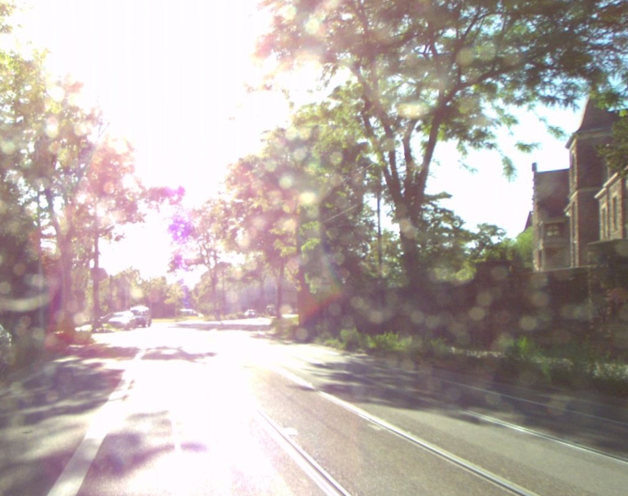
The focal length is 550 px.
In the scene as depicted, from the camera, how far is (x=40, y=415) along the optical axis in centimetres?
803

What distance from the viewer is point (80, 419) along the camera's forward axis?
7.69 metres

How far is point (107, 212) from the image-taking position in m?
37.8

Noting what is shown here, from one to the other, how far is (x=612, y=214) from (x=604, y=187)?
427 inches

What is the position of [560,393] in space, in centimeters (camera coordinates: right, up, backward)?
(407, -259, -1048)

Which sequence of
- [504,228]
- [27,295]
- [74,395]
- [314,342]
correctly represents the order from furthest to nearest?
1. [504,228]
2. [27,295]
3. [314,342]
4. [74,395]

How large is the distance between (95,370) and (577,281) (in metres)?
12.9

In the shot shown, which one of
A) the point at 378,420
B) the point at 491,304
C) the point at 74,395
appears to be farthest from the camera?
the point at 491,304

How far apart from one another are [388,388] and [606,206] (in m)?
52.7

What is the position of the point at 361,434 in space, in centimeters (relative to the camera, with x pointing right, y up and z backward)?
(55, -247, -727)

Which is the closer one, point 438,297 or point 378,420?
point 378,420

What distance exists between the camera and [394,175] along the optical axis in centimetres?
1627

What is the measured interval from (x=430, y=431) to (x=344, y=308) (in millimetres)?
24994

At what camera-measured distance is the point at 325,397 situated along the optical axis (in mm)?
10371

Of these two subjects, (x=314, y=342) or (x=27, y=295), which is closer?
(x=314, y=342)

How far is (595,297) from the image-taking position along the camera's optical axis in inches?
588

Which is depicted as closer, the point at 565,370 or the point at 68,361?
the point at 565,370

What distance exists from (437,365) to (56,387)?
9489mm

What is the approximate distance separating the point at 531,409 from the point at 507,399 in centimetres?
99

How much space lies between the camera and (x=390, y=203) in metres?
16.0

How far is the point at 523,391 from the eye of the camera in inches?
440

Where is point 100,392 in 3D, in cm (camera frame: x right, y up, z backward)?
(-443, -296, -1038)

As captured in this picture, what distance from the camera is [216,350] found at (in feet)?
68.8
